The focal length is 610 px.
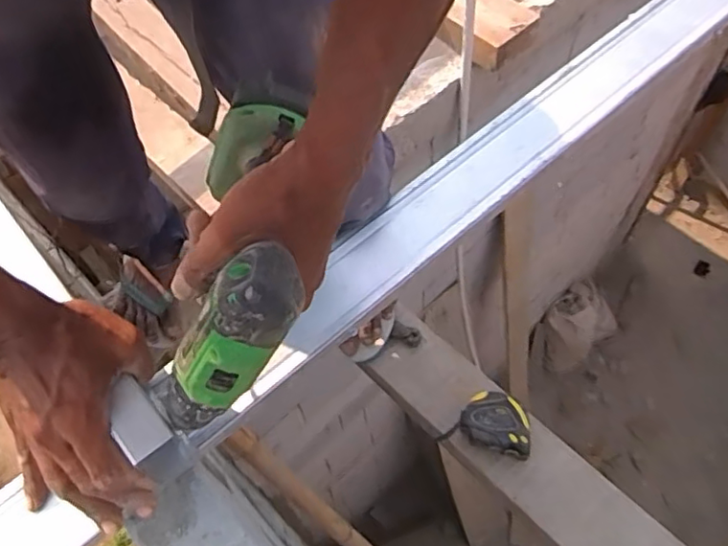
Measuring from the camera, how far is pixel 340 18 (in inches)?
12.26

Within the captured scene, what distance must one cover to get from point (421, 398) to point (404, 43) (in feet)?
2.128

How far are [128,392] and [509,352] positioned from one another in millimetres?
2167

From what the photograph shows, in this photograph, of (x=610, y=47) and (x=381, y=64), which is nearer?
(x=381, y=64)

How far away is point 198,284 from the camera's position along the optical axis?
0.380 metres

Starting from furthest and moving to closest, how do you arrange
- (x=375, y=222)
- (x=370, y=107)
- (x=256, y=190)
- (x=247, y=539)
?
(x=375, y=222) > (x=247, y=539) > (x=256, y=190) > (x=370, y=107)

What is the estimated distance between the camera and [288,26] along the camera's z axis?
17.61 inches

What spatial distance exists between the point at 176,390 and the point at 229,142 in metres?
0.170

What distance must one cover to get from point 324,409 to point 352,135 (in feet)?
5.730

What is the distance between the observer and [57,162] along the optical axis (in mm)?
628

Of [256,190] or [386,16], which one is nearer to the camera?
[386,16]

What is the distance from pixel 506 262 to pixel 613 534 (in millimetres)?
1464

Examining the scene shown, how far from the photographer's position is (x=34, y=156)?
608 millimetres

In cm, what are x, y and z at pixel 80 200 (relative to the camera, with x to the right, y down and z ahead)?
(-31.6, -8.1, 68.5)

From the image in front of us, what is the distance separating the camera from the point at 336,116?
1.091 ft

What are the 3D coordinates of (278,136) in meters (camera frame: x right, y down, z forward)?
(-0.057, -0.091, 0.408)

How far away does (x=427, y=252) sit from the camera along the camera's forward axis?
1.880 feet

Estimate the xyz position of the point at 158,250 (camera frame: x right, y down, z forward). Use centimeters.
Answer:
(-33.5, -3.7, 100.1)

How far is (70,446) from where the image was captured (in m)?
0.413

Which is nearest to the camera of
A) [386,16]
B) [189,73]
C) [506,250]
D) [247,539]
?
[386,16]

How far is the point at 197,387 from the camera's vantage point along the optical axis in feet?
1.178

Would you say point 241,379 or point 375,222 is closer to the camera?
point 241,379

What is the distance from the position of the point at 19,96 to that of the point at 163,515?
0.388 metres
